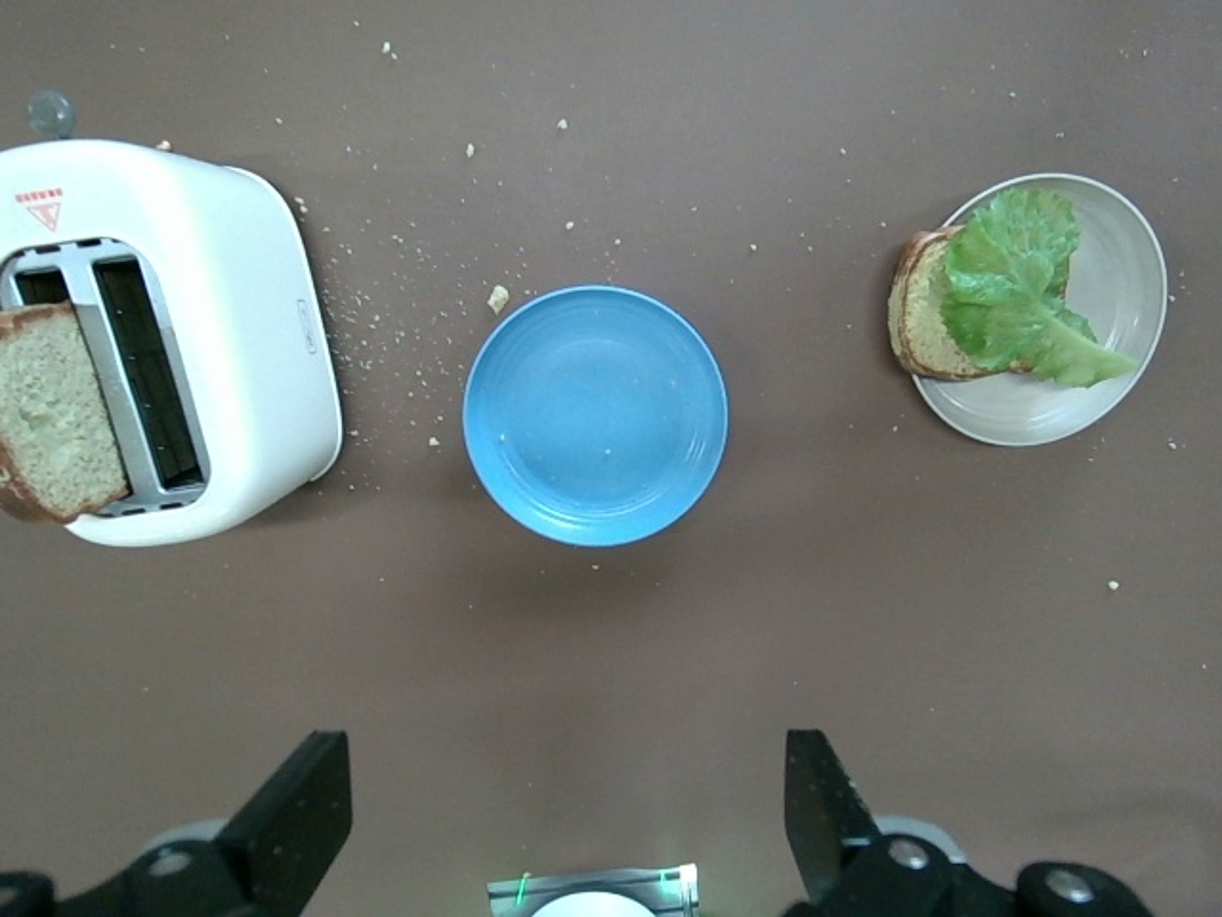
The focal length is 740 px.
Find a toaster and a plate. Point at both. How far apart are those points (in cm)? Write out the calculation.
Toaster: pixel (176, 253), depth ≈ 39.0 cm
Plate: pixel (596, 415), depth ≈ 57.4 cm
Offset in the image plane ≈ 23.0 cm
Depth offset = 57.4 - 39.0 = 18.4 cm
Total distance = √(offset in the image plane² + depth offset²) = √(23.0² + 18.4²) = 29.5 cm
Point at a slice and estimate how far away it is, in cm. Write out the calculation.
Position in the image: (62, 463)
Opposite edges: (64, 302), (64, 522)
Apparent span = 522 - 302 = 220 px
Actual span ≈ 11.8 cm
Distance from the camera = focal length · actual span / apparent span = 740 · 11.8 / 220 = 39.7 cm
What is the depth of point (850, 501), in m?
0.60
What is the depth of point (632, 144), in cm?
53.0
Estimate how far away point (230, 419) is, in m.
0.41
